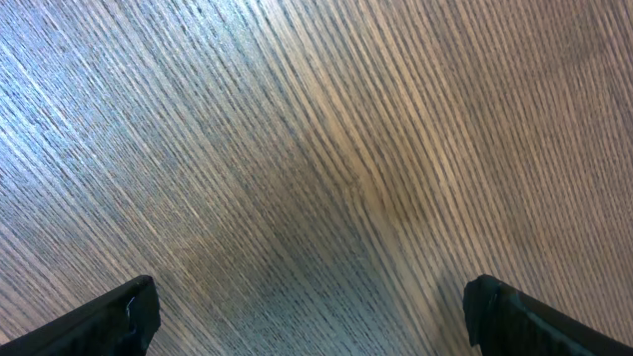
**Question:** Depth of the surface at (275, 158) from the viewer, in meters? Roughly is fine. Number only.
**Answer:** 0.10

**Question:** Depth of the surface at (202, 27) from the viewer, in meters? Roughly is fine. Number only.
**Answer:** 0.09

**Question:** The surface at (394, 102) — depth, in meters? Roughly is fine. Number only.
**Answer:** 0.10

